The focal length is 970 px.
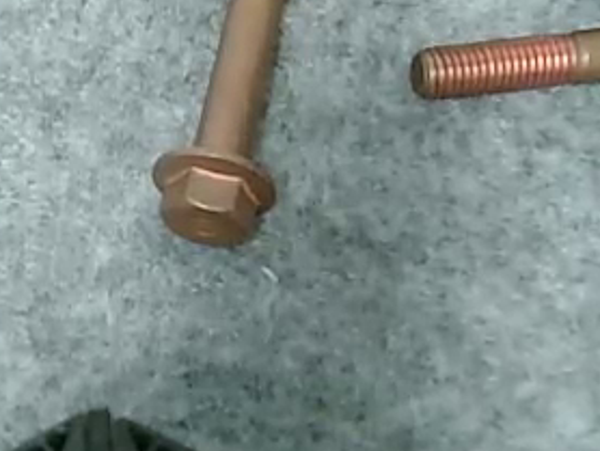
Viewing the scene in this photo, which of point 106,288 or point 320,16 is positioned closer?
point 106,288

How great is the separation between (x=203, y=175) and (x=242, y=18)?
3.5cm

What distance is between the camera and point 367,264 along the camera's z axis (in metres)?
0.175

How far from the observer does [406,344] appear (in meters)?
0.171

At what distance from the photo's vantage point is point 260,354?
0.540 feet

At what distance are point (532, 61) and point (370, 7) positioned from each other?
32 mm

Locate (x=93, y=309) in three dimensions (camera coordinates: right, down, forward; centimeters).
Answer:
(-3.5, 1.4, 16.1)

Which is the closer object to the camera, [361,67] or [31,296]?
[31,296]

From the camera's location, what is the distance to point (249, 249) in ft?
0.560

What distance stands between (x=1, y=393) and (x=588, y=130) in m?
0.119

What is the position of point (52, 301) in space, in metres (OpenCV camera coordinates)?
(-0.041, 0.013, 0.160)

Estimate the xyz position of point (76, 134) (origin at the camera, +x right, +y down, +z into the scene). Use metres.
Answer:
(-0.040, -0.016, 0.171)

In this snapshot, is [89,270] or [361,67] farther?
[361,67]

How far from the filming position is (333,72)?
18.6cm

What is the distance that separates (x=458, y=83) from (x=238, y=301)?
0.187 ft

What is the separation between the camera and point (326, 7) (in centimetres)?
19.1

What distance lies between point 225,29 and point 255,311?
0.169 ft

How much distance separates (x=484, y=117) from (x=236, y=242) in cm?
5.6

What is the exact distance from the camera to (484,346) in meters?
0.174

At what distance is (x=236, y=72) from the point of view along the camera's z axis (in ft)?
0.560

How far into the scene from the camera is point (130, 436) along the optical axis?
12.6 centimetres
